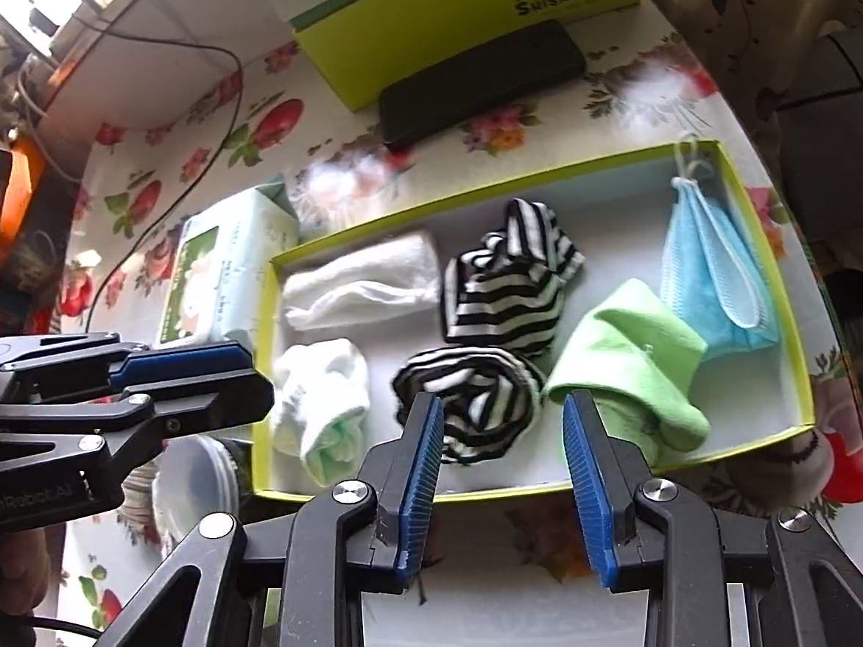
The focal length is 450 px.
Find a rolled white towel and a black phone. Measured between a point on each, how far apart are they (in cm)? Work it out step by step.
Rolled white towel: pixel (361, 281), depth ≈ 25.2 cm
Black phone: pixel (486, 82), depth ≈ 31.4 cm
Gap across the image ≈ 16.5 cm
Depth gap = 31.4 − 25.2 = 6.2 cm
Total distance = √(gap across the image² + depth gap²) = √(16.5² + 6.2²) = 17.6 cm
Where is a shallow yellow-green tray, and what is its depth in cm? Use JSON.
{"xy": [802, 377], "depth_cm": 15.7}
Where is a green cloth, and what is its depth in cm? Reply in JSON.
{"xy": [633, 369], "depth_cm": 16.3}
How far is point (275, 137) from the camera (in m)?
0.395
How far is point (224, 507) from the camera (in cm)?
18.5
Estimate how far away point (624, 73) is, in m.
0.293
